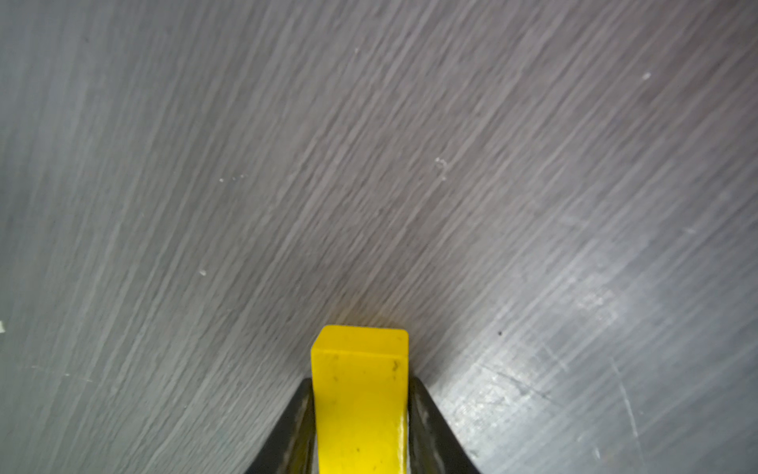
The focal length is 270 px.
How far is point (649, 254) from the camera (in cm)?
7.6
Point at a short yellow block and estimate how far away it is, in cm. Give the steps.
Pixel: (359, 358)
Endpoints: (314, 399), (406, 399)
Span in the image = 406 − 314 = 92 px
Real span ≈ 2.9 cm
Distance from the camera = focal length × real span / span in the image = 270 × 2.9 / 92 = 8.5 cm
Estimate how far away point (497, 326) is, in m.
0.087
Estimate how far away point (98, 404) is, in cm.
12.9
